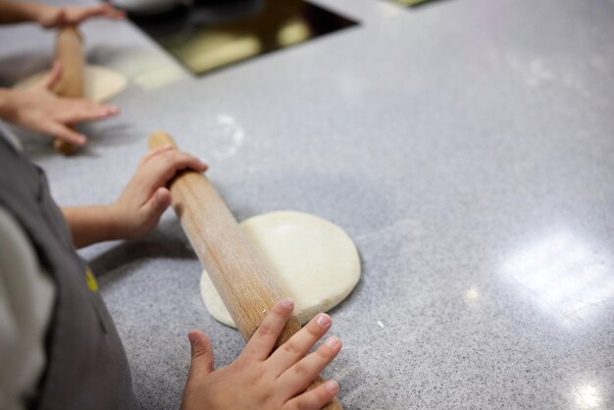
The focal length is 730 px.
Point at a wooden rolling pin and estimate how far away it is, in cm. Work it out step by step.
Position in the image: (69, 73)
Endpoints: (66, 154), (71, 25)
Size in the image = √((71 − 66)² + (154 − 25)²) = 129 px
Physical size ≈ 20.7 cm
Distance from the camera = focal length × physical size ÷ size in the image = 730 × 20.7 ÷ 129 = 117.1 cm
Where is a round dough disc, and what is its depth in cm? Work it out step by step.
Position in the image: (298, 262)
Endpoints: (202, 276), (357, 254)
Size in the image = √((357 − 202)² + (276 − 254)²) = 157 px
Physical size ≈ 17.0 cm
Distance from the camera = focal length × physical size ÷ size in the image = 730 × 17.0 ÷ 157 = 79.0 cm
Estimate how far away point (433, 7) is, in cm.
133.8
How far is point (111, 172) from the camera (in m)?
0.994
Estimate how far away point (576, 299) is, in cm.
73.8
